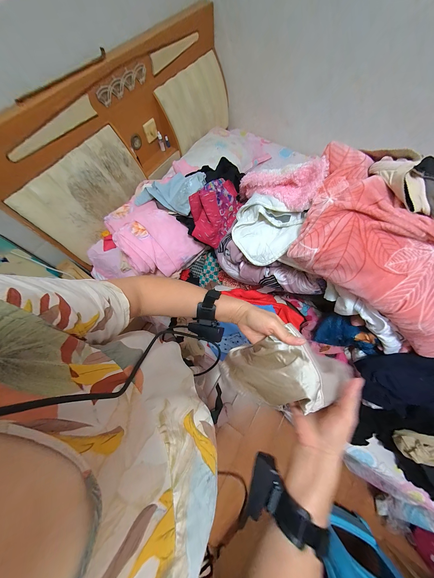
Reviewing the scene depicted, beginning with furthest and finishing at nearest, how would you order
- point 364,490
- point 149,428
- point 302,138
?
point 302,138 > point 364,490 > point 149,428

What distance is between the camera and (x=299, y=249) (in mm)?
425

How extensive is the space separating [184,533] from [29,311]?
26.1 cm

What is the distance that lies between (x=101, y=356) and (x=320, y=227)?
17.87 inches

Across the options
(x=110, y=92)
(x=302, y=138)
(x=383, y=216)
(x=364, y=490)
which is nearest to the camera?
(x=383, y=216)

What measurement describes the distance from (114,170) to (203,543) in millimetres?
1237

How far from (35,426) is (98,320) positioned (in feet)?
0.41

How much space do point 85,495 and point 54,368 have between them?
103mm

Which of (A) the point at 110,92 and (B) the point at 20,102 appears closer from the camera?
(B) the point at 20,102

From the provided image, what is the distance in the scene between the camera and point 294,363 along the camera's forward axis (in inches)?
11.18

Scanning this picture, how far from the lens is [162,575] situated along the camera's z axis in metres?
0.15

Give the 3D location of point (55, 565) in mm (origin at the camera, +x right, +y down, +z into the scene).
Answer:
(-100, 171, 115)

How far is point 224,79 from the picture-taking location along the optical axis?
4.187ft

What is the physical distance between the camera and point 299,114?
54.97 inches

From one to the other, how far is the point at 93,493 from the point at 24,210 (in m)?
1.03

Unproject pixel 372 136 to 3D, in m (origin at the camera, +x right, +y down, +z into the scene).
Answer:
(1.034, -1.013, 1.229)

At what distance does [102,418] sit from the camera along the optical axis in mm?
178

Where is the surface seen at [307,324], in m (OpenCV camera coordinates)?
(0.341, 0.134, 0.699)

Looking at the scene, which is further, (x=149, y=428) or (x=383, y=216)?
(x=383, y=216)

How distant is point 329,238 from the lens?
1.270ft

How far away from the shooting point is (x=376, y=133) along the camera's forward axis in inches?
47.66

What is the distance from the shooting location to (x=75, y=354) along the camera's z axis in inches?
7.97

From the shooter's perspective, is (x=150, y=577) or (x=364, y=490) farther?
(x=364, y=490)
